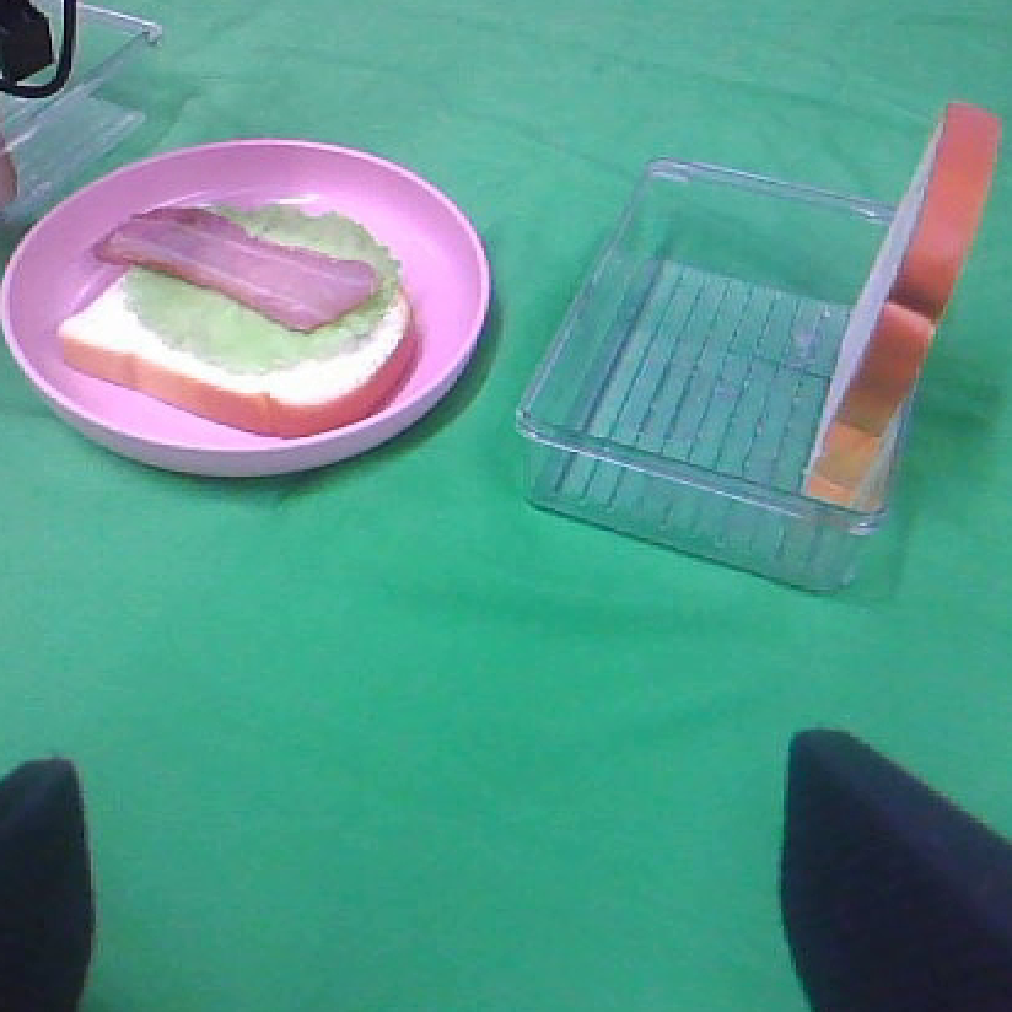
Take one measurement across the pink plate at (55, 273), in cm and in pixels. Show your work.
Actual size ≈ 20.1 cm
Edge pixels: (1, 308), (485, 308)
Size in pixels = 485 - 1 = 484 px
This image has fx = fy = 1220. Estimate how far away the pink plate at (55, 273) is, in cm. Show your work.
Depth = focal length · actual size / size in pixels = 1220 · 20.1 / 484 = 50.7 cm
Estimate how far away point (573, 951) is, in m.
0.361
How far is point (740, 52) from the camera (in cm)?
70.8
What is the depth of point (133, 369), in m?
0.502
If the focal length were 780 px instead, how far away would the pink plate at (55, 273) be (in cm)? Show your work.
Depth = focal length · actual size / size in pixels = 780 · 20.1 / 484 = 32.4 cm
